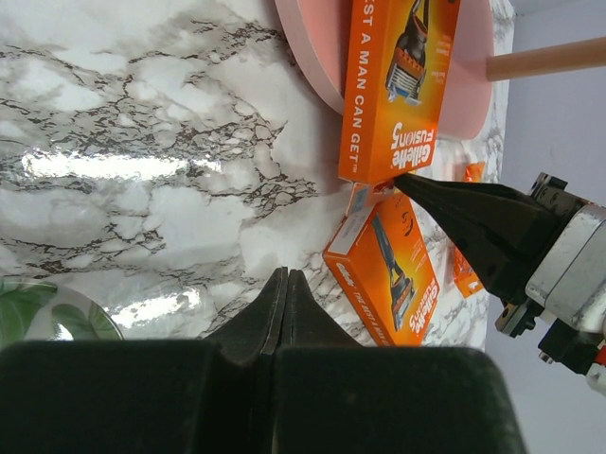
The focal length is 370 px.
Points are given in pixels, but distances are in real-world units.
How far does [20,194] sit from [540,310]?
0.242 meters

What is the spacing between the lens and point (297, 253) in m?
0.258

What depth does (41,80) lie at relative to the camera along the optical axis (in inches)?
5.30

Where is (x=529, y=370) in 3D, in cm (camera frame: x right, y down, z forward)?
(44.2, 27.4, 72.3)

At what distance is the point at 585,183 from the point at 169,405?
2.618 feet

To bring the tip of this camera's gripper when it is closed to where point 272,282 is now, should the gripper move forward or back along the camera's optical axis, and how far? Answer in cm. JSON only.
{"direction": "back", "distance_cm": 2.3}

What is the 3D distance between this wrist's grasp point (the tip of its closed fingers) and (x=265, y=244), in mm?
86

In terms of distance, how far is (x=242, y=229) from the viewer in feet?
0.711

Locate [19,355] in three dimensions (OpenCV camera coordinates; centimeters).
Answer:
(-2.6, 1.1, 3.3)

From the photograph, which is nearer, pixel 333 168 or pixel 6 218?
pixel 6 218

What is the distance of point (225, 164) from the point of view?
0.202 meters

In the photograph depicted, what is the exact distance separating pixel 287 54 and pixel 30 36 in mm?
137

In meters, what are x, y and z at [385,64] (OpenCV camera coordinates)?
(0.047, -0.097, 0.214)

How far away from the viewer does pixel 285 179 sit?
0.240 m

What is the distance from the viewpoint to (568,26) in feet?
2.111

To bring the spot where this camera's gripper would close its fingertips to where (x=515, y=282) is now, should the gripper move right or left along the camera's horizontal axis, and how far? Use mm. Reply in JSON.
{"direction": "right", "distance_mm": 114}

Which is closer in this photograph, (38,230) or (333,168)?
(38,230)

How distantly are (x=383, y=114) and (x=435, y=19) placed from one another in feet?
0.270

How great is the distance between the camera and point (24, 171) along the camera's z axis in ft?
0.438

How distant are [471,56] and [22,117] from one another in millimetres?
431

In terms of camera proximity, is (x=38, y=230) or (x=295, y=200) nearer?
(x=38, y=230)

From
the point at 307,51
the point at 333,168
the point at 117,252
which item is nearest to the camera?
the point at 117,252

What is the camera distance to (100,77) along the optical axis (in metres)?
0.150

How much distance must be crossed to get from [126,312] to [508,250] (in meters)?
0.195

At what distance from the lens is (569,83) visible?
0.644 metres

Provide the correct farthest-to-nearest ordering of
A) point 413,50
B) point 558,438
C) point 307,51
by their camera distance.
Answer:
point 558,438 → point 413,50 → point 307,51

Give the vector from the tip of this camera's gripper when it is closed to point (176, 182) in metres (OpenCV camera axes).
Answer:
(-0.057, -0.043, 0.031)
